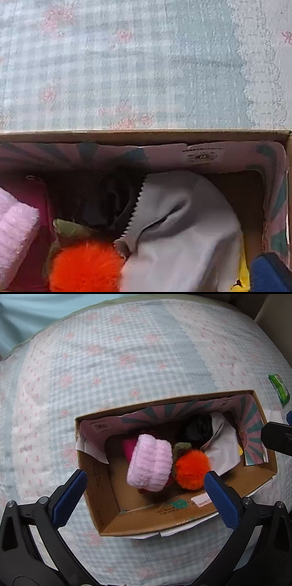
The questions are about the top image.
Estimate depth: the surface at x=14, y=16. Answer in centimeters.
38.3cm.
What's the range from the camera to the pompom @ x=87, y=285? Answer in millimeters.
234mm.
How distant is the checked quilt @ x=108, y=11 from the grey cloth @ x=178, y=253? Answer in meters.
0.270m.
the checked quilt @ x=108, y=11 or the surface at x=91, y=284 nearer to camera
The surface at x=91, y=284.
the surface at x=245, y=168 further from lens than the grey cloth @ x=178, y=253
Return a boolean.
True
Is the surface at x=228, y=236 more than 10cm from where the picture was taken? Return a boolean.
True
